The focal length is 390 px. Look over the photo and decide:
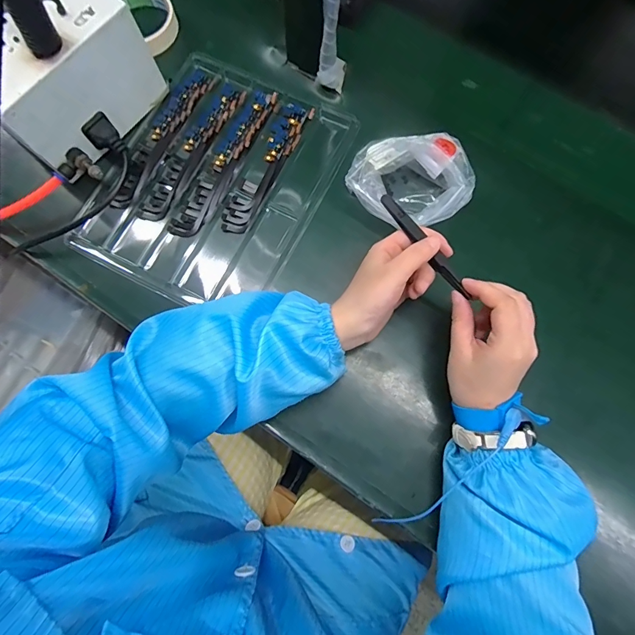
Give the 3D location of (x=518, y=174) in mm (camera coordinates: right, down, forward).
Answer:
(226, -161, 434)

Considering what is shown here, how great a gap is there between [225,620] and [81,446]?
0.551 feet

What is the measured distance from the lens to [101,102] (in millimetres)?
394

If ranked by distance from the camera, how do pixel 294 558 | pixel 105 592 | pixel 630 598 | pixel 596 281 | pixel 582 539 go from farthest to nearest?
pixel 294 558 → pixel 596 281 → pixel 630 598 → pixel 582 539 → pixel 105 592

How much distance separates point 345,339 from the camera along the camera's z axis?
336 mm

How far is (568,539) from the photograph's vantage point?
27.9cm

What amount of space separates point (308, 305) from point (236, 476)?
1.065 feet

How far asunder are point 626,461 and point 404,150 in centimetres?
35.8

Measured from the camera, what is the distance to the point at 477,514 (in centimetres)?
30.4

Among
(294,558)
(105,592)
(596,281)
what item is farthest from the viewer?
(294,558)

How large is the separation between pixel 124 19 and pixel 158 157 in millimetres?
122

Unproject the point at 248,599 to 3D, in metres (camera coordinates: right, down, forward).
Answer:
(-0.056, 0.231, 0.315)

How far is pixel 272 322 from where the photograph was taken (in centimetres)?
31.4

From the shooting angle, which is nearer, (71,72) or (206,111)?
(71,72)

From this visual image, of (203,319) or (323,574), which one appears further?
(323,574)

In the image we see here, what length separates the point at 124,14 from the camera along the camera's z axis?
0.36 m

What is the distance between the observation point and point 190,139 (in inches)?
17.11

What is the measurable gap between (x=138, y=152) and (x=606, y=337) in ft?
1.76

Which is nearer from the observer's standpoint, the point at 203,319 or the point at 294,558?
the point at 203,319

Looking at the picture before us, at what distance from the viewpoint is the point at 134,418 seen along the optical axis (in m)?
0.30

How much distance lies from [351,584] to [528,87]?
631 millimetres

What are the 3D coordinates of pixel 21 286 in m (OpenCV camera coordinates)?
(-0.500, -0.053, 0.652)

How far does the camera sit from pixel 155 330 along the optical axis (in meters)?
0.35
